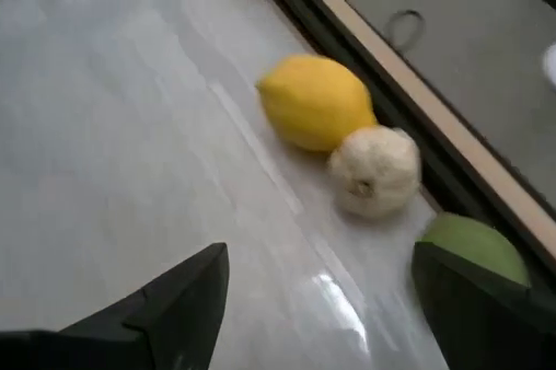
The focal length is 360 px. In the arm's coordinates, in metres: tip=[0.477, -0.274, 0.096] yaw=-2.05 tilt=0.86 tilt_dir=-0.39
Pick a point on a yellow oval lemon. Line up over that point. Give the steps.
Yellow oval lemon: pixel (316, 101)
Where the gripper would land: (326, 316)
Offset right in the image ≈ 0.000 m
Offset up in the image ≈ 0.108 m
Image right, in the arm's axes = (cos(yaw), sin(yaw)) = (cos(-2.05), sin(-2.05)) = (-0.461, -0.887)
Image up, in the arm's axes = (-sin(yaw), cos(yaw)) = (0.887, -0.461)
Move = offset right × image right + offset up × image up = 0.000 × (-0.461, -0.887) + 0.108 × (0.887, -0.461) = (0.096, -0.050) m
Target = tip + move = (0.477, -0.274) + (0.096, -0.050) = (0.573, -0.324) m
Distance to move = √(0.096² + (-0.050)²) = 0.108 m
Lined up before moving (within 0.02 m)? 0.108 ≥ 0.02, so no
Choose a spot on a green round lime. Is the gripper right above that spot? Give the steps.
Green round lime: pixel (475, 251)
Where the gripper would land: (326, 316)
Offset right in the image ≈ 0.068 m
Offset up in the image ≈ 0.019 m
Image right, in the arm's axes = (cos(yaw), sin(yaw)) = (cos(-2.05), sin(-2.05)) = (-0.461, -0.887)
Image up, in the arm's axes = (-sin(yaw), cos(yaw)) = (0.887, -0.461)
Move = offset right × image right + offset up × image up = 0.068 × (-0.461, -0.887) + 0.019 × (0.887, -0.461) = (-0.014, -0.069) m
Target = tip + move = (0.477, -0.274) + (-0.014, -0.069) = (0.463, -0.343) m
Distance to move = √((-0.014)² + (-0.069)²) = 0.070 m
Lined up (within 0.02 m)? 0.070 ≥ 0.02, so no
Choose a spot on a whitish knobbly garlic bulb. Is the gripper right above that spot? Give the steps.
Whitish knobbly garlic bulb: pixel (377, 172)
Where the gripper would land: (326, 316)
Offset right in the image ≈ 0.029 m
Offset up in the image ≈ 0.063 m
Image right, in the arm's axes = (cos(yaw), sin(yaw)) = (cos(-2.05), sin(-2.05)) = (-0.461, -0.887)
Image up, in the arm's axes = (-sin(yaw), cos(yaw)) = (0.887, -0.461)
Move = offset right × image right + offset up × image up = 0.029 × (-0.461, -0.887) + 0.063 × (0.887, -0.461) = (0.043, -0.055) m
Target = tip + move = (0.477, -0.274) + (0.043, -0.055) = (0.520, -0.329) m
Distance to move = √(0.043² + (-0.055)²) = 0.070 m
Lined up (within 0.02 m)? 0.070 ≥ 0.02, so no
